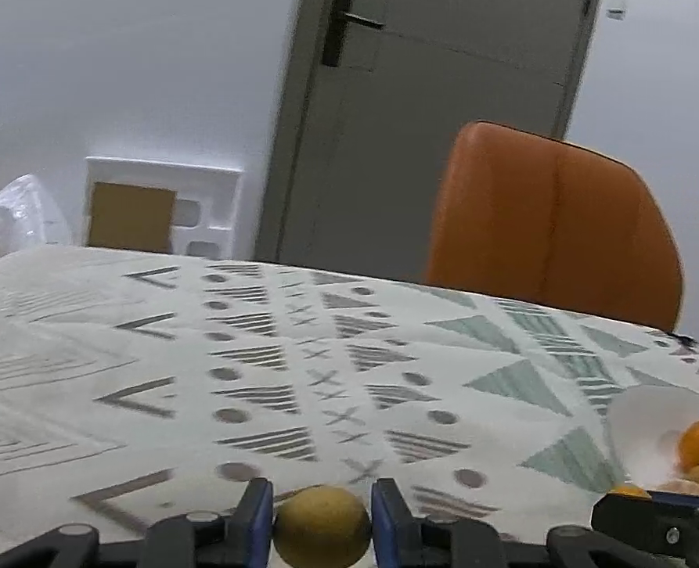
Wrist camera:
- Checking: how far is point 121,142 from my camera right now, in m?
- Maybe 1.581 m.
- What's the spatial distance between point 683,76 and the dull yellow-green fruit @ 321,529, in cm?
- 153.6 cm or so.
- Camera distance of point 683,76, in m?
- 1.245 m or so.
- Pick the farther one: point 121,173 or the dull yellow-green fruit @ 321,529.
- Point 121,173, it's more distant.
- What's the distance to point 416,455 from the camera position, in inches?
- 12.1 in or so.
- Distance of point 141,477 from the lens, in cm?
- Roughly 24.5 cm from the viewpoint.
